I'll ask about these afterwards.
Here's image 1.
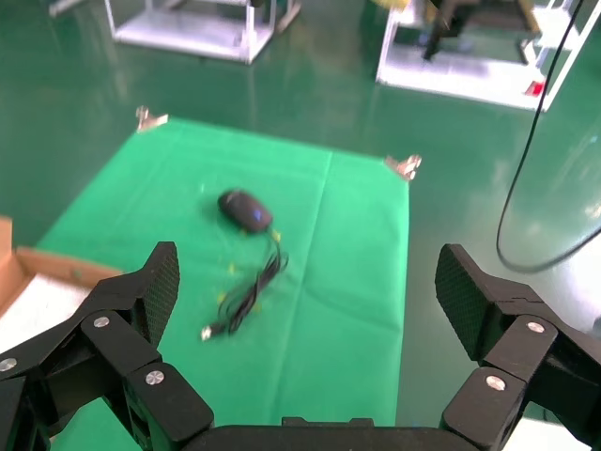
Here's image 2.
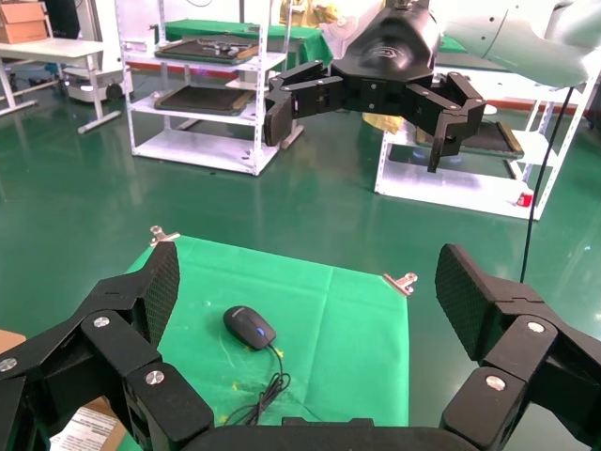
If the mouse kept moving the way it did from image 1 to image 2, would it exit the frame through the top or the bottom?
the bottom

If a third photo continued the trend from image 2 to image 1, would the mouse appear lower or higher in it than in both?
higher

